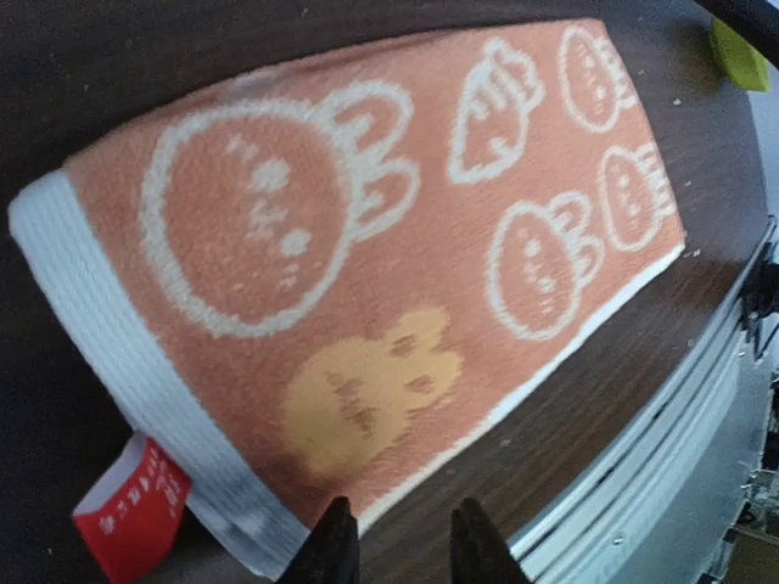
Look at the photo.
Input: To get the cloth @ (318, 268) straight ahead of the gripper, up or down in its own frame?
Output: Shift up.
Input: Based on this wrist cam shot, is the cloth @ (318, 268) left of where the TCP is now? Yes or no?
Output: Yes.
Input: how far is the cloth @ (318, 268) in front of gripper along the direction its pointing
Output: I'd say 3.1 centimetres.
